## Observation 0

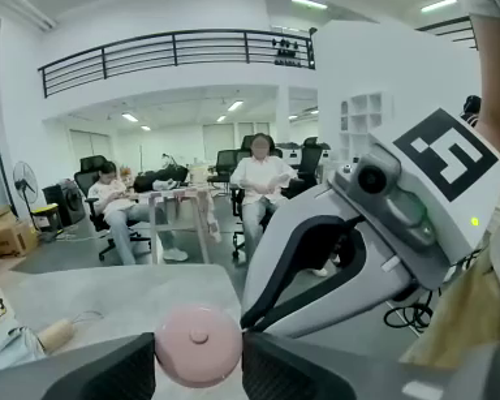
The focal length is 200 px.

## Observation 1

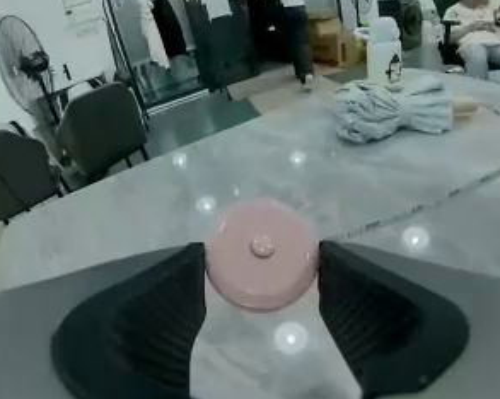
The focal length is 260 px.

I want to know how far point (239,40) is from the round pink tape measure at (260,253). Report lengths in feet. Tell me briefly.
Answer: 11.6 feet
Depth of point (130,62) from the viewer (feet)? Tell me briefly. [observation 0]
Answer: Looks like 10.7 feet.
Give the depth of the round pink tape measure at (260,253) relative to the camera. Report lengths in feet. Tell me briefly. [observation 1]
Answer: About 0.3 feet from the camera.
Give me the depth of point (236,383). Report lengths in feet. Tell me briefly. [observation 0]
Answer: It's 0.6 feet away.
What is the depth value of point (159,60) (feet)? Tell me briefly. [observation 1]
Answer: 7.4 feet or so.
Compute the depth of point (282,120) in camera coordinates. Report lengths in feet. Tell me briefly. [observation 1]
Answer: 1.8 feet from the camera.
